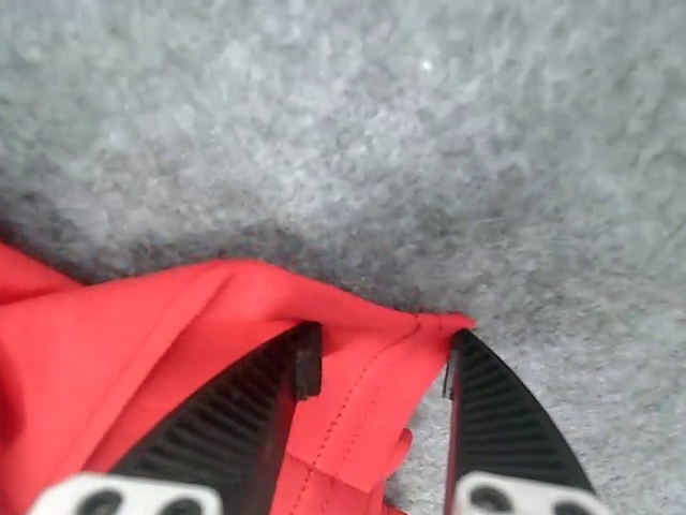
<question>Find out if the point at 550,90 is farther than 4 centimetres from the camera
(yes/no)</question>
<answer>yes</answer>
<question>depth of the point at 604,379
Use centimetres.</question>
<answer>approximately 11.7 centimetres</answer>
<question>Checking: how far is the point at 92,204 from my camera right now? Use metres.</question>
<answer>approximately 0.089 metres</answer>
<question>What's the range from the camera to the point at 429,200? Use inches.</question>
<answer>approximately 3.5 inches</answer>
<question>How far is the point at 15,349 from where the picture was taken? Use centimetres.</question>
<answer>approximately 11.1 centimetres</answer>
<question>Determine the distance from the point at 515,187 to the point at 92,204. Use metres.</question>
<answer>approximately 0.076 metres</answer>
